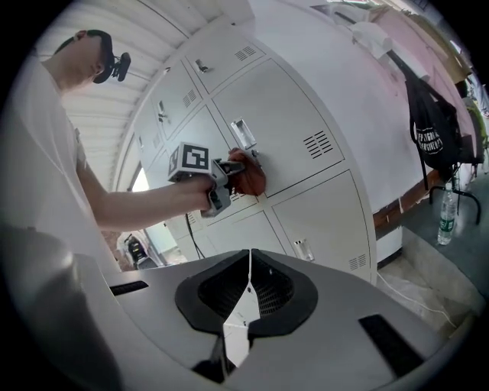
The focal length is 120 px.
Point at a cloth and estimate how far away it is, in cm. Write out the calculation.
Position in the image: (250, 182)
Opposite edges: (246, 154), (247, 194)
Size in pixels = sqrt((247 - 246)^2 + (194 - 154)^2) = 40 px
Physical size ≈ 11.4 cm
Distance = focal length * physical size / size in pixels = 120 * 11.4 / 40 = 34.2 cm
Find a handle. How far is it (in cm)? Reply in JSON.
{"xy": [243, 134], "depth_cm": 34.2}
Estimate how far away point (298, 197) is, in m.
0.327
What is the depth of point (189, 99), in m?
0.381
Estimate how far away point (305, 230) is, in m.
0.340
